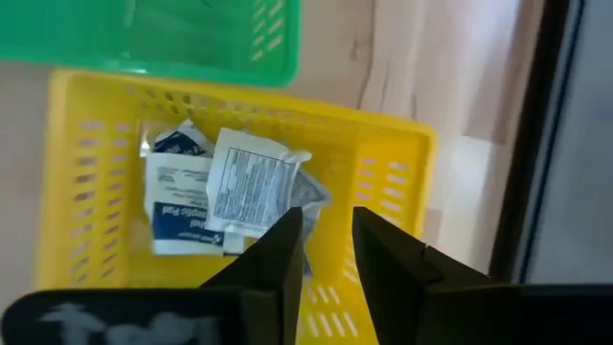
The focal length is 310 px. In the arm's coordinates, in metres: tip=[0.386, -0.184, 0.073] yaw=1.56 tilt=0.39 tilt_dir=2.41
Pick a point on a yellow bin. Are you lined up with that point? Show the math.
Yellow bin: pixel (86, 114)
Going straight down, the gripper lands at: (294, 200)
Error right in the picture ≈ -0.087 m
Error up in the picture ≈ 0.040 m
Picture right, in the arm's axes = (cos(yaw), sin(yaw)) = (cos(1.56), sin(1.56)) = (0.011, 1.000)
Picture up, in the arm's axes = (-sin(yaw), cos(yaw)) = (-1.000, 0.011)
Move = error right × picture right + error up × picture up = -0.087 × (0.011, 1.000) + 0.040 × (-1.000, 0.011) = (-0.041, -0.087) m
Target = tip + move = (0.386, -0.184) + (-0.041, -0.087) = (0.345, -0.271) m
Distance to move = √((-0.041)² + (-0.087)²) = 0.096 m
Lined up (within 0.02 m)? 0.096 ≥ 0.02, so no
